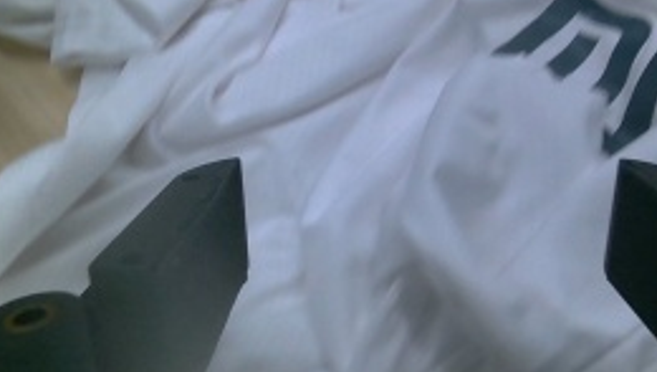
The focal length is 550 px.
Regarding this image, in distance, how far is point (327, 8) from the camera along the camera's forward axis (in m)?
0.216

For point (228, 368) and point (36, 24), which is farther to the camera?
point (36, 24)

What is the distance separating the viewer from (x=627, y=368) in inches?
4.51

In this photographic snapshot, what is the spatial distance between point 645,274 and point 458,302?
0.159 ft

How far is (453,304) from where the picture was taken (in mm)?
126

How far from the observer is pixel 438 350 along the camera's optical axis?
0.145 m

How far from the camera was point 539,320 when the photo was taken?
0.120m

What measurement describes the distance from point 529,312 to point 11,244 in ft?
0.476

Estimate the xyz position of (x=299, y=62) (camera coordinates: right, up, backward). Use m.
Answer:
(-0.010, 0.043, -0.189)

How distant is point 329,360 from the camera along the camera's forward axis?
0.148 m

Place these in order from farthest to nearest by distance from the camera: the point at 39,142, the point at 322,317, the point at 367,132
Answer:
the point at 39,142, the point at 367,132, the point at 322,317

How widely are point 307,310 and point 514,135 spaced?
0.077 m

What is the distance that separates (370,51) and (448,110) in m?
0.050

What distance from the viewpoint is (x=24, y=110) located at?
0.762 ft

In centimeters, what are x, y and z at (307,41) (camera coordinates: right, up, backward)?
(-0.7, 5.1, -19.3)

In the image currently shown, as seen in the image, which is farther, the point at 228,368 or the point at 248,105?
the point at 248,105

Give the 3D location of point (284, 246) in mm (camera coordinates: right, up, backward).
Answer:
(-13, -19, -174)

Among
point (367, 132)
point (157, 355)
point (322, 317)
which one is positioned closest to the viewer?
point (157, 355)

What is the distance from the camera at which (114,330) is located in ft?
0.233

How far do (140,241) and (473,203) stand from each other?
0.299 feet

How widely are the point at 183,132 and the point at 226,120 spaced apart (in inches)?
0.60

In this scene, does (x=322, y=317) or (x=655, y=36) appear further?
(x=655, y=36)

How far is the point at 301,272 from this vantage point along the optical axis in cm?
16.6
